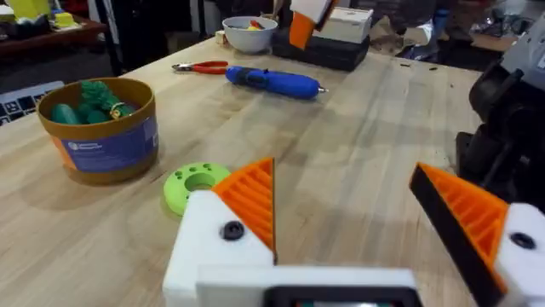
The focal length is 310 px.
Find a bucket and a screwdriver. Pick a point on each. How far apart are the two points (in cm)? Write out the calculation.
Bucket: at (103, 128), depth ≈ 35.6 cm
Screwdriver: at (272, 82), depth ≈ 64.2 cm
Offset in the image plane ≈ 23.1 cm
Depth offset = 64.2 − 35.6 = 28.6 cm
Straight-line distance = √(offset in the image plane² + depth offset²) = √(23.1² + 28.6²) = 36.8 cm
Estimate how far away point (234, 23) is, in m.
0.889
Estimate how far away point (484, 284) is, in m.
0.149
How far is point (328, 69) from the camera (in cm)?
79.5
